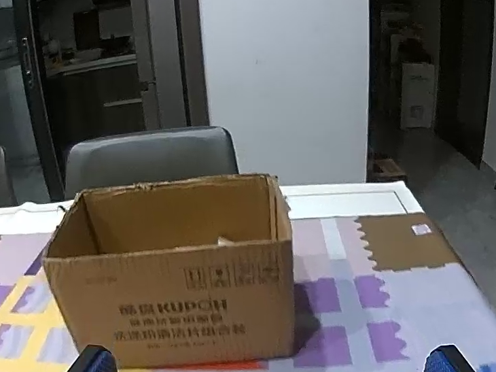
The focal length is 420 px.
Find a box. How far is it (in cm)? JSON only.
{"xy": [179, 271], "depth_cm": 35.9}
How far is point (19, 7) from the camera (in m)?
1.31
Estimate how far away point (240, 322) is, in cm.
39.7
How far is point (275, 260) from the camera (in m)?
0.36
